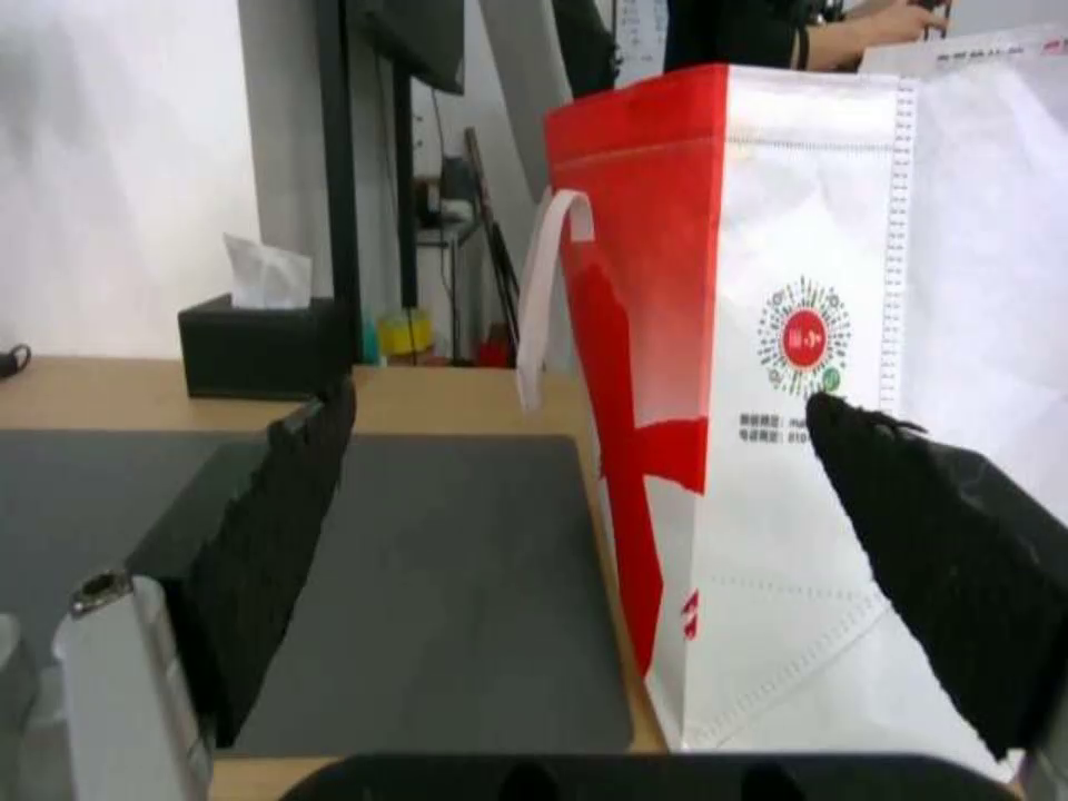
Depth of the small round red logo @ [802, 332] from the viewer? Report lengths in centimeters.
26.6 centimeters
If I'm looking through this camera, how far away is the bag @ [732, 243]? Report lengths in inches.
10.4 inches
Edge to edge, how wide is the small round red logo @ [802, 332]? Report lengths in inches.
0.8 inches
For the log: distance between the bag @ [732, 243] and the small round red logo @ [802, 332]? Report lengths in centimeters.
4.8 centimeters
